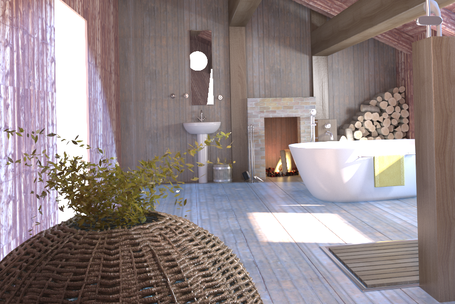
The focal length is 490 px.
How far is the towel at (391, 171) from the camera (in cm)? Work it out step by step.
Endpoints: (389, 155), (389, 186)
Real size ≈ 35.0 cm
Size in pixels = 186 − 155 = 31 px
Depth = focal length × real size ÷ size in pixels = 490 × 35.0 ÷ 31 = 553.2 cm
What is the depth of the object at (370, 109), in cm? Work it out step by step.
Endpoints: (360, 107), (380, 110)
Real size ≈ 33.3 cm
Size in pixels = √((380 − 360)² + (110 − 107)²) = 20 px
Depth = focal length × real size ÷ size in pixels = 490 × 33.3 ÷ 20 = 815.8 cm
